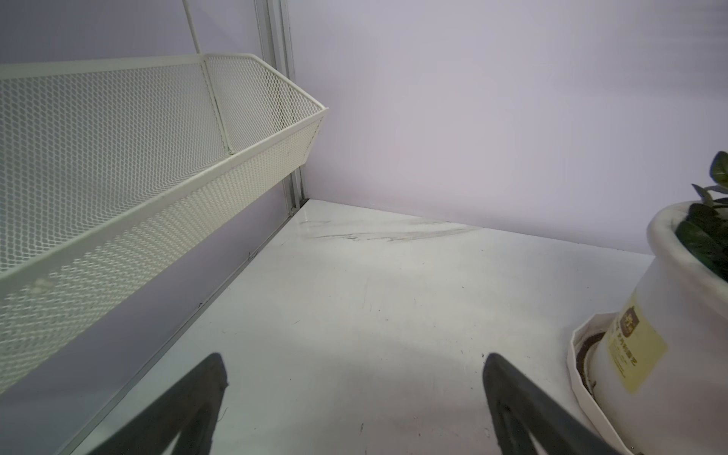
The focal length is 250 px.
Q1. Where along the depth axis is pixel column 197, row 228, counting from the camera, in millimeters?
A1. It's 163 millimeters away.

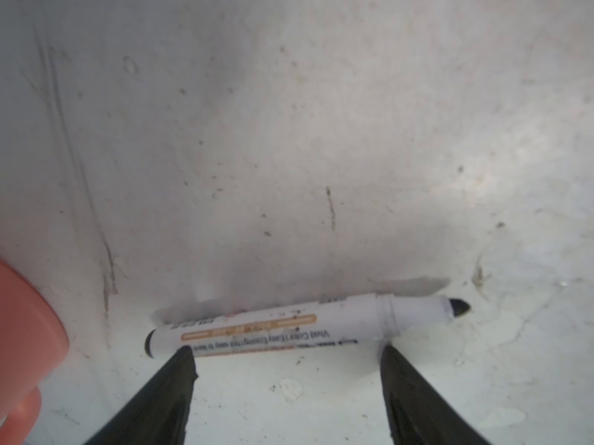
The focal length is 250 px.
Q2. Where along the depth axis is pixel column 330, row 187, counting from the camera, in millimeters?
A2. It's 71 millimeters away.

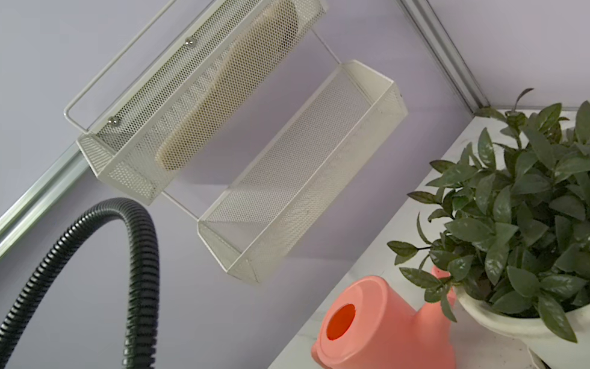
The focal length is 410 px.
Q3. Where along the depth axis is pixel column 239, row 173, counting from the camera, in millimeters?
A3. It's 680 millimeters away.

